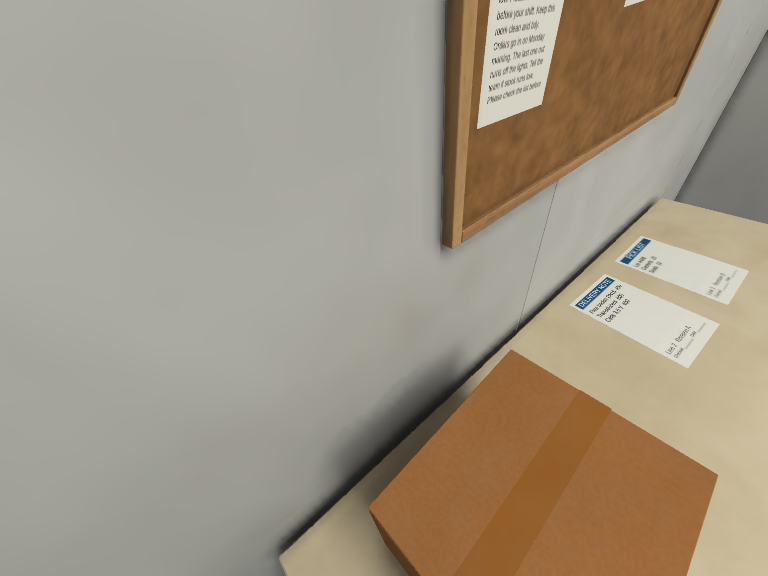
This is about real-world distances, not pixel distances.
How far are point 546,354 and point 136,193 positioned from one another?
0.900 m

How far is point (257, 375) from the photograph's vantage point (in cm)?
37.3

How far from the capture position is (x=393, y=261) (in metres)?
0.436

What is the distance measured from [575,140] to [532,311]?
53.1cm

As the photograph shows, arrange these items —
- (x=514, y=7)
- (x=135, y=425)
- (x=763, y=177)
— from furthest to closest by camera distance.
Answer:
1. (x=763, y=177)
2. (x=514, y=7)
3. (x=135, y=425)

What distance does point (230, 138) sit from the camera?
24.2 cm

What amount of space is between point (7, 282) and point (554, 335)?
997 millimetres

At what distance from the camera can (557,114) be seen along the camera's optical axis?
0.505 meters

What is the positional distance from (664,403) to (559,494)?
0.500 m

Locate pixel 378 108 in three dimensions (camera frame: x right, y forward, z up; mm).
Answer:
(-5, 311, 175)

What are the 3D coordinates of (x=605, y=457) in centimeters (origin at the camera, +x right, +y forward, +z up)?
(31.1, 44.8, -23.8)

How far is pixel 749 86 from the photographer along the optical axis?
1.355 metres

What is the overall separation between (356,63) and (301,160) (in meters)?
0.095

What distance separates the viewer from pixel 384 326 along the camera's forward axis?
49.6 cm

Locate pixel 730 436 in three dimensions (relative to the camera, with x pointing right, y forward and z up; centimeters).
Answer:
(71.4, 65.7, -30.6)

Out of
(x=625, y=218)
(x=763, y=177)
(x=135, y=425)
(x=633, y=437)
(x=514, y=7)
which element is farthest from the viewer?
(x=763, y=177)

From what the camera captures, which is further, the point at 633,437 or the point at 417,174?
the point at 633,437

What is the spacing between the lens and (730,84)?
50.68 inches

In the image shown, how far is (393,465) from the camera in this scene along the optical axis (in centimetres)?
68.1

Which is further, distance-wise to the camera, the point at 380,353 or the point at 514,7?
the point at 380,353

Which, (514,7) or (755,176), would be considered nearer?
(514,7)

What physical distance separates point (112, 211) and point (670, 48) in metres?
1.023

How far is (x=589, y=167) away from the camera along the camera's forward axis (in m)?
0.733
